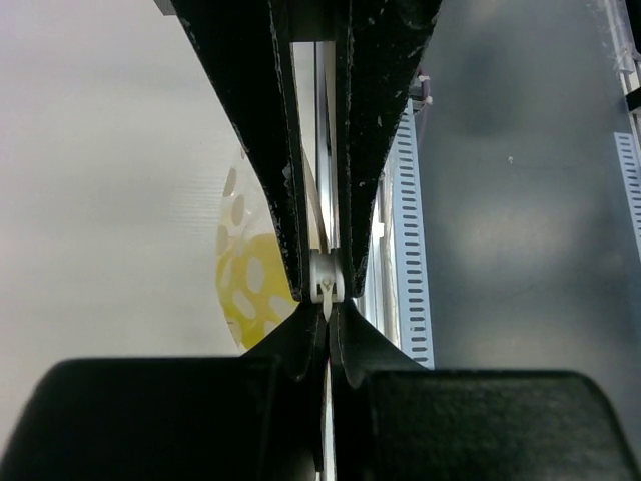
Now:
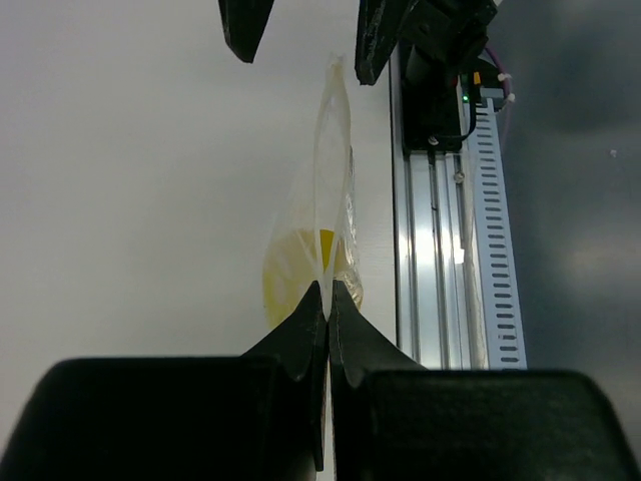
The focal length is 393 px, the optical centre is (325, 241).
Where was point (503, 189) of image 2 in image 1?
[418, 190]
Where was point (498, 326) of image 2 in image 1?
[410, 318]
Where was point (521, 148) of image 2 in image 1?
[435, 150]
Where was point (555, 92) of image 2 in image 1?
[466, 98]
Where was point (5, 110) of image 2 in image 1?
out of view
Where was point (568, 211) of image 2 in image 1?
[472, 212]
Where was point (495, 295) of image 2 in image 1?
[408, 290]
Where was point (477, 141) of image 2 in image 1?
[397, 141]
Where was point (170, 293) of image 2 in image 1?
[74, 295]
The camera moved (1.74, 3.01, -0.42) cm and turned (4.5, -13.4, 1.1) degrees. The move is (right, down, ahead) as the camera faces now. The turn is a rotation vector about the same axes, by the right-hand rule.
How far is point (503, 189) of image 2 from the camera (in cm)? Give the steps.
Match in image 1: (418, 190)
Lens distortion: small
Without the rotation = (418, 190) rotated by (-4.5, 13.4, -1.1) degrees = (521, 215)
Shift in y = 215 - 189 = 26 px
Pixels from centre = 215 - 241 = -26 px
Depth = (focal length * move down - pixels from centre * move ahead) / shift = (393 * 3.01 - (-26) * (-0.42)) / 26 = (1182.93 - 10.92) / 26 = 1172.01 / 26 = 45.1 cm
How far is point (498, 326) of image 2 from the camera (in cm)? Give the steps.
Match in image 1: (410, 318)
Lens distortion: small
Without the rotation = (410, 318) rotated by (-4.5, 13.4, -1.1) degrees = (518, 356)
Shift in y = 356 - 326 = 30 px
Pixels from centre = 356 - 241 = 115 px
Depth = (focal length * move down - pixels from centre * move ahead) / shift = (393 * 3.01 - 115 * (-0.42)) / 30 = (1182.93 - (-48.3)) / 30 = 1231.23 / 30 = 41.0 cm
